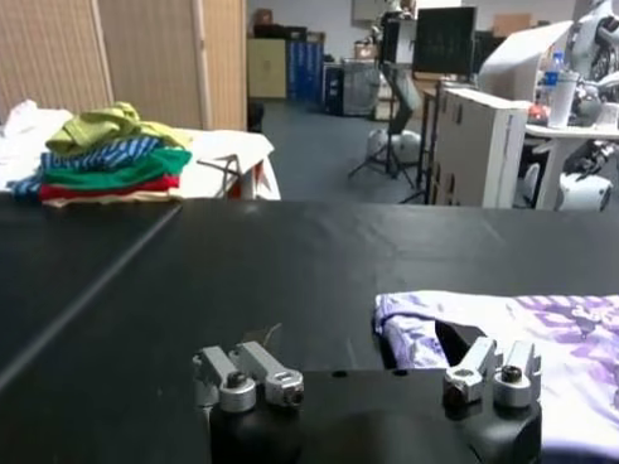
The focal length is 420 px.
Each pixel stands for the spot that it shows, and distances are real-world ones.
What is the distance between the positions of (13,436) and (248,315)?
20.8cm

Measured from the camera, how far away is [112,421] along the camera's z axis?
32.7cm

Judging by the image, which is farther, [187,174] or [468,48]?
[468,48]

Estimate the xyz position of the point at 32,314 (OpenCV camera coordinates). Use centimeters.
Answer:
(-29.0, 8.7, 45.7)

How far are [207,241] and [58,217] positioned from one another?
10.47 inches

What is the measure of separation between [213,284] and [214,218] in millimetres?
197

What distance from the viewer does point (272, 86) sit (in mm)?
7568

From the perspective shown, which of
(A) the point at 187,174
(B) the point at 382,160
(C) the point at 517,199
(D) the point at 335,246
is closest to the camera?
(D) the point at 335,246

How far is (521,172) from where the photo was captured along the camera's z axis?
3.233 metres

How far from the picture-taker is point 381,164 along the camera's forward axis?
12.541ft

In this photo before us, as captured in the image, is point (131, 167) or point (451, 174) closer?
point (131, 167)

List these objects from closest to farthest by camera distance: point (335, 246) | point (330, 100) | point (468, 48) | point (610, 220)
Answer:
point (335, 246) → point (610, 220) → point (468, 48) → point (330, 100)

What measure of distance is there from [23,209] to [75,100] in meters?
1.657

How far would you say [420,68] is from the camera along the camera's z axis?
2.206 metres

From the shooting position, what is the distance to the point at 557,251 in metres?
0.572

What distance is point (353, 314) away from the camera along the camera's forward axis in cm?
44.6

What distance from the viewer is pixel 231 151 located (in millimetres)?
1059

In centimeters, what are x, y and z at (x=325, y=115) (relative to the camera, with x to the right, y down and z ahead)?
(24.9, -171.4, 610.3)

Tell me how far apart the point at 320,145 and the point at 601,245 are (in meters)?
3.971

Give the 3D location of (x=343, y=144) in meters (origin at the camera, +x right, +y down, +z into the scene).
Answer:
(0.377, -0.954, 4.510)

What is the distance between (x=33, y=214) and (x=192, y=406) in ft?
1.737

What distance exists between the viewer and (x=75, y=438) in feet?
1.035

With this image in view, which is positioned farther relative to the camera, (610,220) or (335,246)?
(610,220)
